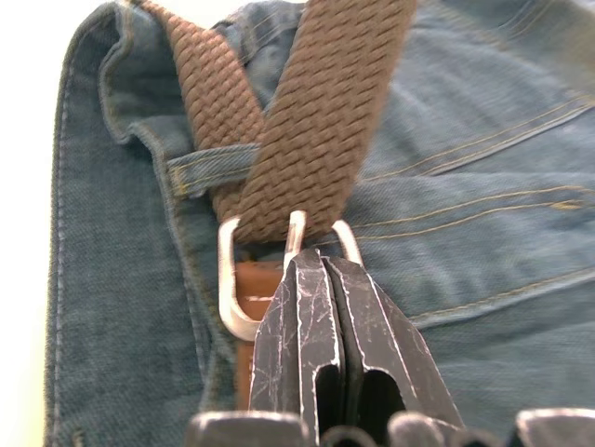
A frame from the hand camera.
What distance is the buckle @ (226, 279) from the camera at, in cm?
~10.1 centimeters
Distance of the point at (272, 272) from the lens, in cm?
~10.2 centimeters
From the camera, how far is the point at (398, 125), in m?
~0.177 meters
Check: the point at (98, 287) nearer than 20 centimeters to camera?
yes
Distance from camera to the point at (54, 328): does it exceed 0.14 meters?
no
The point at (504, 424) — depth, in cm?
~9.9 centimeters
